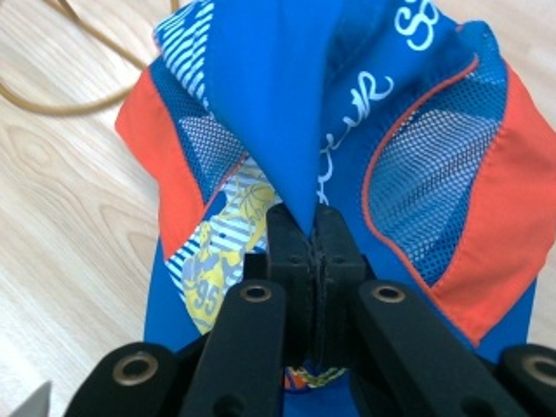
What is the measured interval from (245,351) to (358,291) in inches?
1.06

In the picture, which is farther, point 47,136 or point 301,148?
point 47,136

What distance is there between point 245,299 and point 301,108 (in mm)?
55

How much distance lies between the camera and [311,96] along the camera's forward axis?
0.100m

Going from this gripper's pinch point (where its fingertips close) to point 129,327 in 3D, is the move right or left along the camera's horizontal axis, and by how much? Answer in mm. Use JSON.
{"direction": "left", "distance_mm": 99}

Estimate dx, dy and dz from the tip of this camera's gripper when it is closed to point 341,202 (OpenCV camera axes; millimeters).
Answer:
(19, -9, 35)

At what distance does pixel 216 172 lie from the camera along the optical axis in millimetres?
155

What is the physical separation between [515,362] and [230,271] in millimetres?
90

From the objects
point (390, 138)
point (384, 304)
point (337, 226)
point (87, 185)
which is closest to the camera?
point (384, 304)

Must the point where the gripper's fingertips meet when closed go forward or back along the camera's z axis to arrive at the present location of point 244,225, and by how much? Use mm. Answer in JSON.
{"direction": "forward", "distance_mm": 23}

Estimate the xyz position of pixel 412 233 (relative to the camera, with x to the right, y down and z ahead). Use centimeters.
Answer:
(5.1, 0.9, 14.3)

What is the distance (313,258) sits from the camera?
88mm

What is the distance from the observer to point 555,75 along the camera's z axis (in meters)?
0.268

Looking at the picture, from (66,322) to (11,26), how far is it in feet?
0.779

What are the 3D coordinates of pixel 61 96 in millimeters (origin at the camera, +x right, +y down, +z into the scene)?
(-161, -84, 276)

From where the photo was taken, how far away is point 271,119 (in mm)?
104

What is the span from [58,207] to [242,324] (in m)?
0.241

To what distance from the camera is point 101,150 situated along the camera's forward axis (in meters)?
0.264

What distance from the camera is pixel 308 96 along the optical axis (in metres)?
0.100

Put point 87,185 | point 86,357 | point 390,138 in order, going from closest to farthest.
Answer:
point 390,138 < point 86,357 < point 87,185

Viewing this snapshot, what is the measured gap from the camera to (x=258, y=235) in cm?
13.0

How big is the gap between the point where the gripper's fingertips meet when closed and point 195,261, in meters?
0.050

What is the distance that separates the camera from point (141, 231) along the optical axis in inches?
9.78

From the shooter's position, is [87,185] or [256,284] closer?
[256,284]

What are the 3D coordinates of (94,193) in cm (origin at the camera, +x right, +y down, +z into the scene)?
(-12.6, -1.0, 25.6)

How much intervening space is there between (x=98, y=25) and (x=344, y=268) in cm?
30.4

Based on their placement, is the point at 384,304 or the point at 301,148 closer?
the point at 384,304
